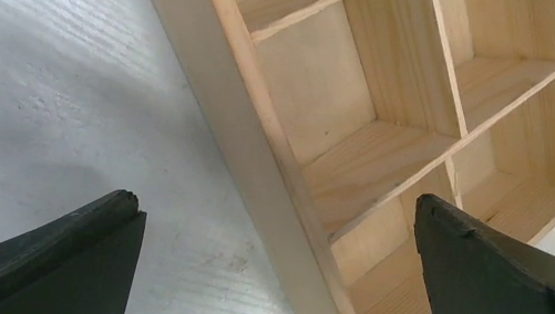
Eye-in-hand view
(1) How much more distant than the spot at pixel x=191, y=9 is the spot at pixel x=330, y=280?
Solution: Around 27 mm deeper.
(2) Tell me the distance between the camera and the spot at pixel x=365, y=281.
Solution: Roughly 248 mm from the viewpoint.
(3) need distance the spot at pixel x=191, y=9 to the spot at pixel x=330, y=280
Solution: Estimated: 103 mm.
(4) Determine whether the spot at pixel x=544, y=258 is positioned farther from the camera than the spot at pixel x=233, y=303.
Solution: nope
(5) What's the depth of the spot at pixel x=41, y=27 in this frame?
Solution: The camera is 157 mm from the spot at pixel x=41, y=27.
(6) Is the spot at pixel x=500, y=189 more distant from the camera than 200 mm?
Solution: yep
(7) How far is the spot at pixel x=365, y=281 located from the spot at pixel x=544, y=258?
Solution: 162 mm
